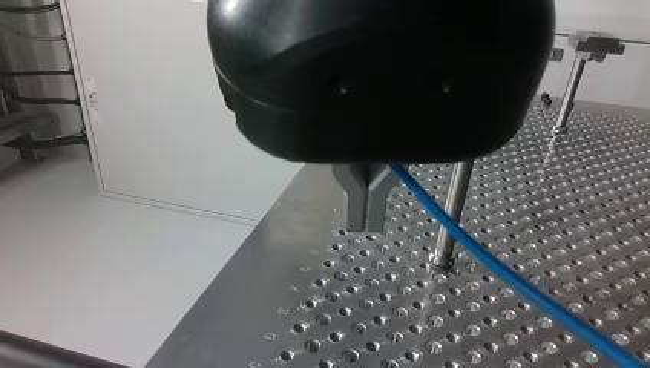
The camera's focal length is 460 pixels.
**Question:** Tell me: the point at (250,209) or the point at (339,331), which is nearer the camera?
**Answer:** The point at (339,331)

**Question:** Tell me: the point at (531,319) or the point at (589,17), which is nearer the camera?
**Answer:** The point at (531,319)

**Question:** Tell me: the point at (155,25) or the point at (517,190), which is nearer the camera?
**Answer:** The point at (517,190)

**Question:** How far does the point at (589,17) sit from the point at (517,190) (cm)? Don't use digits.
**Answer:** One hundred four centimetres

